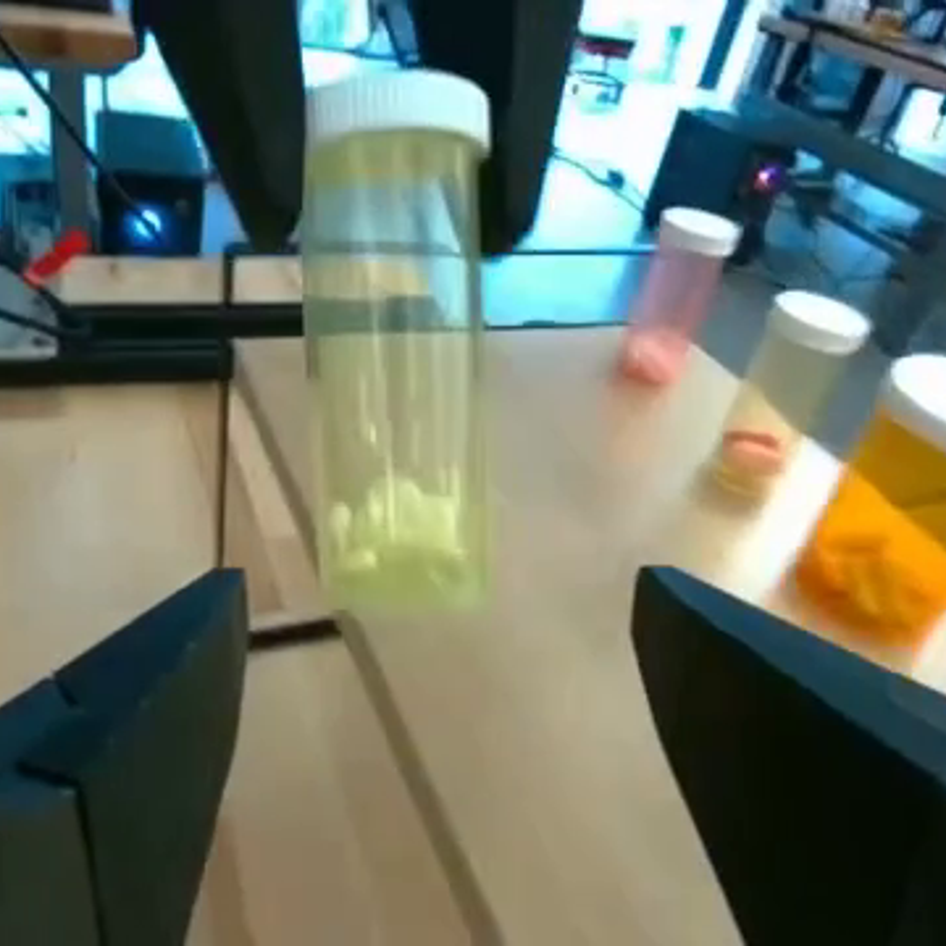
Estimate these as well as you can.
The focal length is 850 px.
Operator: Looking from the camera, should the label 'the orange bottle near [926, 500] is on the left of the yellow medicine bottle near [392, 395]' be rejected?
Robot: yes
Operator: Which direction, right or left as seen in the image, should the yellow medicine bottle near [392, 395] be nudged to get it closer to the orange bottle near [926, 500]?
Robot: right
